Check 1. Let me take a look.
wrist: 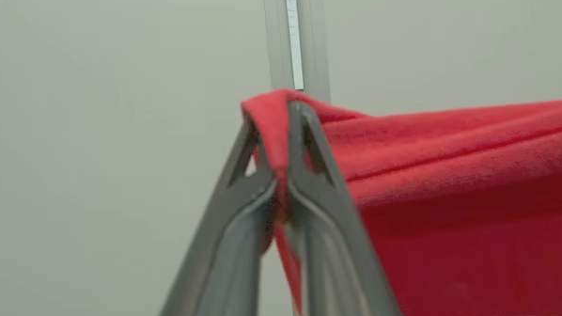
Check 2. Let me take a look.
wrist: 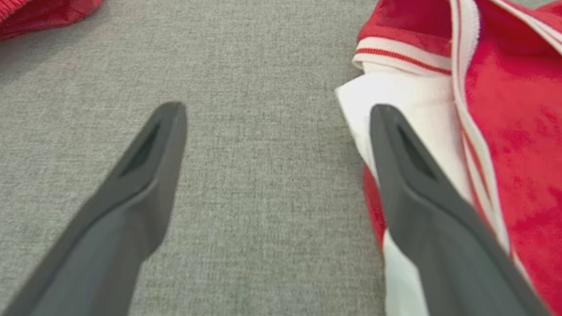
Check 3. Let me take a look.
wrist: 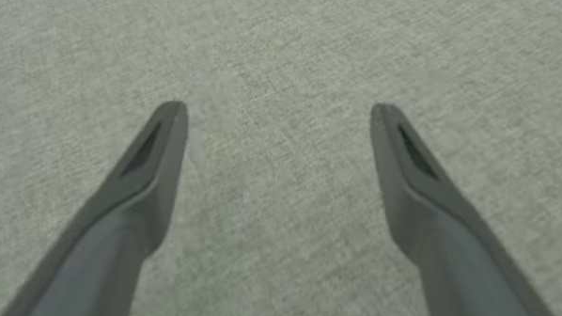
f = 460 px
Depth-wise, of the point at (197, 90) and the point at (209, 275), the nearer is the point at (209, 275).
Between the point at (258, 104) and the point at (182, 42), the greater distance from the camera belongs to the point at (182, 42).
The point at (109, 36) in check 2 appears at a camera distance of 236 millimetres.
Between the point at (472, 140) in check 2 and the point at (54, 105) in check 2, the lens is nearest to the point at (472, 140) in check 2.
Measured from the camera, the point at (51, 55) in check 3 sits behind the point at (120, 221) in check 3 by 87 millimetres.
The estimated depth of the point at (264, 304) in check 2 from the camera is 153 millimetres.
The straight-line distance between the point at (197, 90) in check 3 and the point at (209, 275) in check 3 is 62 millimetres.
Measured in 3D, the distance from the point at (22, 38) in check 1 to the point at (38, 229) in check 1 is 254 millimetres.
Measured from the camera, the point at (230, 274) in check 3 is 110 millimetres away.
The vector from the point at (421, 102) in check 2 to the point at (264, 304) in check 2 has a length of 87 millimetres.
